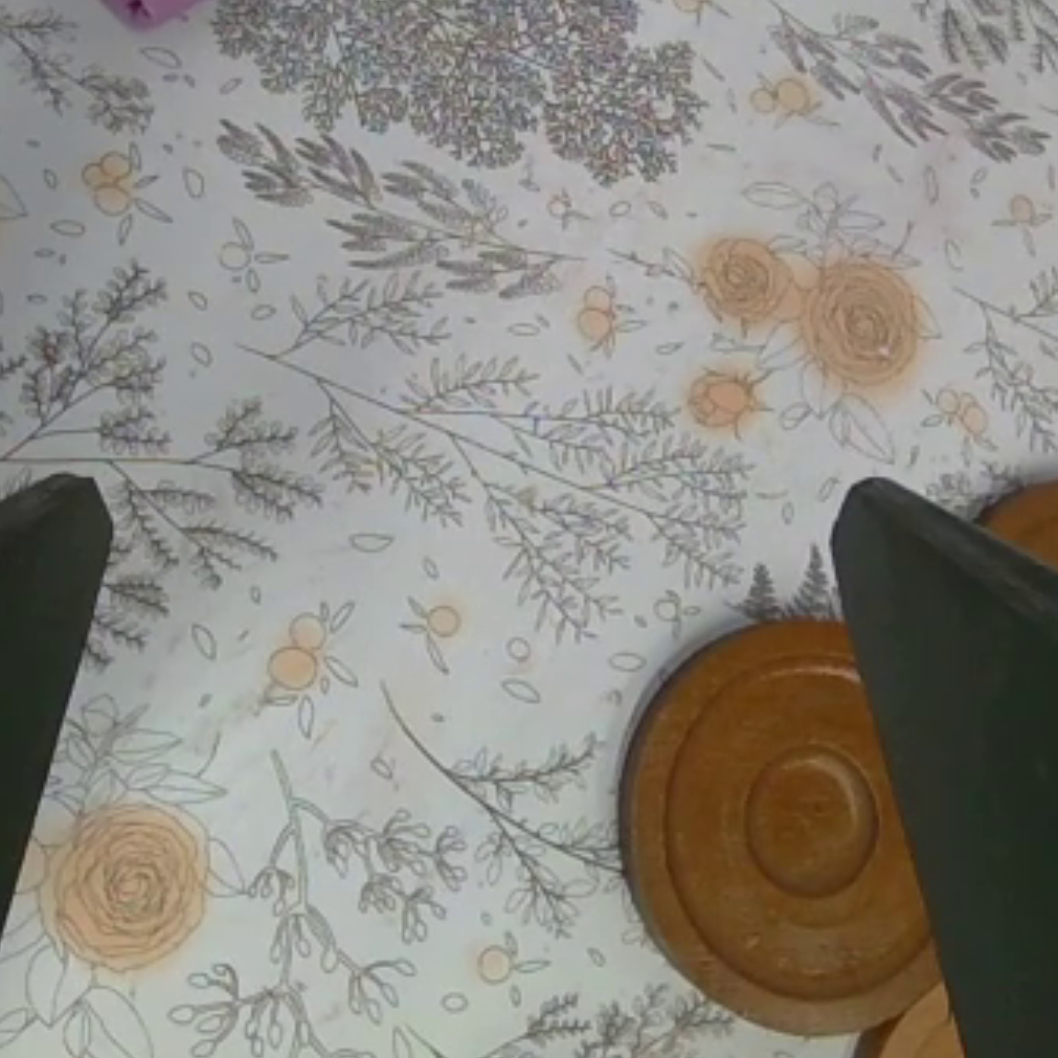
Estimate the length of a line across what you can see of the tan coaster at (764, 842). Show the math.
Physical size ≈ 10.5 cm
Edge pixels: (707, 648), (817, 1035)
Size in pixels = sqrt((817 - 707)^2 + (1035 - 648)^2) = 402 px
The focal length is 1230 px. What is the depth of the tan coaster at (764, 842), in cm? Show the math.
Depth = focal length * physical size / size in pixels = 1230 * 10.5 / 402 = 32.1 cm
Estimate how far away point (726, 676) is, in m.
0.337
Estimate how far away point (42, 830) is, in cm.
29.8
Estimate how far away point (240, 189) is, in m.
0.345
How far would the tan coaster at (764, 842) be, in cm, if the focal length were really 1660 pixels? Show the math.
Depth = focal length * physical size / size in pixels = 1660 * 10.5 / 402 = 43.4 cm
